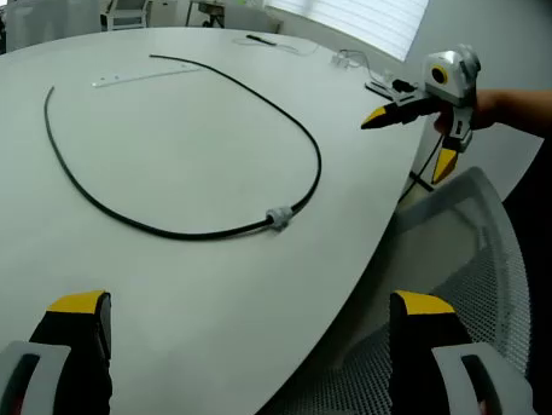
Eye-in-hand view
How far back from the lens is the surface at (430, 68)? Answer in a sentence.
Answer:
The distance from the camera to the surface at (430, 68) is 26.5 cm.
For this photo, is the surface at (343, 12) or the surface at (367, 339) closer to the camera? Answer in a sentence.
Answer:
Of the surface at (367, 339) and the surface at (343, 12), the one nearer the lens is the surface at (367, 339).
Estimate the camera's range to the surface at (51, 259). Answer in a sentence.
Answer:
In this image, the depth of the surface at (51, 259) is roughly 17.2 cm.
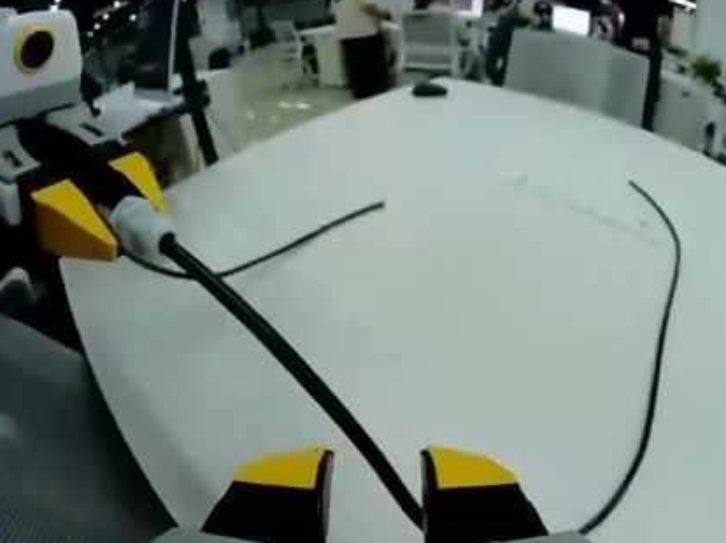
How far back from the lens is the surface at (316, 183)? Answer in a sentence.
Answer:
The distance from the camera to the surface at (316, 183) is 56.5 cm.
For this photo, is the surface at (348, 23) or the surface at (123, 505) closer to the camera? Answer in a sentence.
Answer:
Of the surface at (123, 505) and the surface at (348, 23), the one nearer the lens is the surface at (123, 505).
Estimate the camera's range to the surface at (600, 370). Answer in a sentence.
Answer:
In this image, the depth of the surface at (600, 370) is roughly 27.0 cm.
